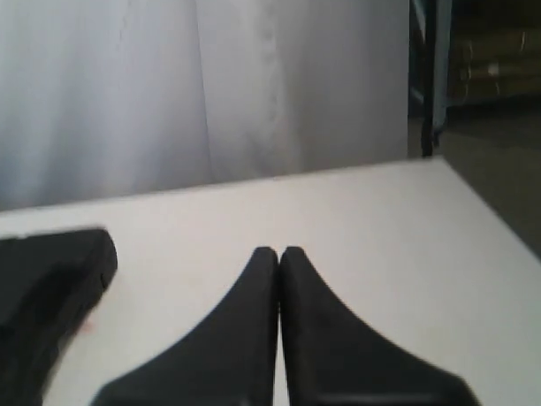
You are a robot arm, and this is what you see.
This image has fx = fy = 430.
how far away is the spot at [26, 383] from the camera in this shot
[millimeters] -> The spot at [26, 383] sits about 353 mm away.
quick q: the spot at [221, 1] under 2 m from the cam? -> yes
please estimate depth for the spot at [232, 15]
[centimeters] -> Roughly 73.9 cm.
